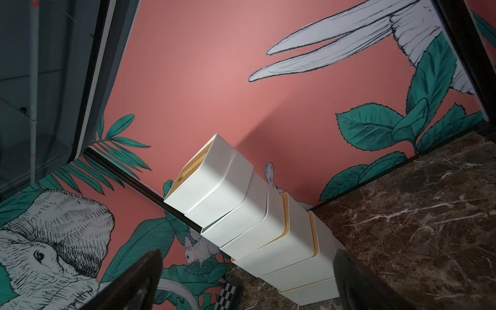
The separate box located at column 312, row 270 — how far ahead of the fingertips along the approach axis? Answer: 0.205 m
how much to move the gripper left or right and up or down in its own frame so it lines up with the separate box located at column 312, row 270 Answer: 0.162 m right, then 0.327 m down
